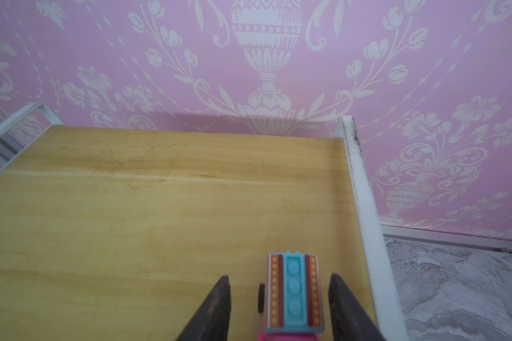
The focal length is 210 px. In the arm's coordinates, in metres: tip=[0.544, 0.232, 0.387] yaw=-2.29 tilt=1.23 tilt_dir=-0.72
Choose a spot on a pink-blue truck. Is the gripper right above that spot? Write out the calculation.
Pink-blue truck: at (293, 292)
Going straight down, the gripper lands at: (278, 287)
Offset right in the image ≈ 0.006 m
Offset up in the image ≈ -0.003 m
Image right, in the arm's axes = (cos(yaw), sin(yaw)) = (cos(-2.29), sin(-2.29)) = (-0.659, -0.752)
Image up, in the arm's axes = (-sin(yaw), cos(yaw)) = (0.752, -0.659)
Move = offset right × image right + offset up × image up = 0.006 × (-0.659, -0.752) + (-0.003) × (0.752, -0.659) = (-0.006, -0.003) m
New position = tip + move = (0.544, 0.232) + (-0.006, -0.003) = (0.538, 0.229) m
Length of the move = √((-0.006)² + (-0.003)²) = 0.007 m
Lined up (within 0.02 m)? 0.007 < 0.02, so yes
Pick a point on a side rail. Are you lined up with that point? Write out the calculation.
Side rail: at (363, 210)
Going straight down, the gripper lands at: (278, 287)
Offset right in the image ≈ 0.049 m
Offset up in the image ≈ 0.041 m
Image right, in the arm's axes = (cos(yaw), sin(yaw)) = (cos(-2.29), sin(-2.29)) = (-0.659, -0.752)
Image up, in the arm's axes = (-sin(yaw), cos(yaw)) = (0.752, -0.659)
Move = offset right × image right + offset up × image up = 0.049 × (-0.659, -0.752) + 0.041 × (0.752, -0.659) = (-0.001, -0.064) m
New position = tip + move = (0.544, 0.232) + (-0.001, -0.064) = (0.543, 0.168) m
Length of the move = √((-0.001)² + (-0.064)²) = 0.064 m
Lined up (within 0.02 m)? 0.064 ≥ 0.02, so no
